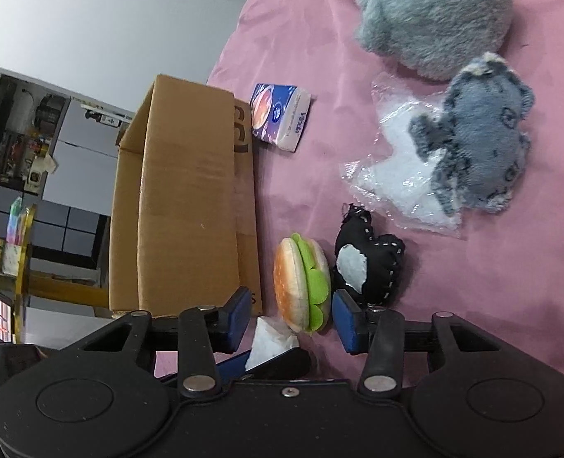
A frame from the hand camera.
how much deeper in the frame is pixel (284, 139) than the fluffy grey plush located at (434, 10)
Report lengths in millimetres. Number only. 131
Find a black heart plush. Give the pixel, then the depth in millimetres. (364, 264), 153 mm
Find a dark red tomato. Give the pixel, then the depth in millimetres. can't see any dark red tomato
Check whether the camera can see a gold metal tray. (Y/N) N
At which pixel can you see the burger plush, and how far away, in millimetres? (299, 283), 169 mm
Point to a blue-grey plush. (483, 151)
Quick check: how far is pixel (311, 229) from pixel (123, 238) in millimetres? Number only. 222
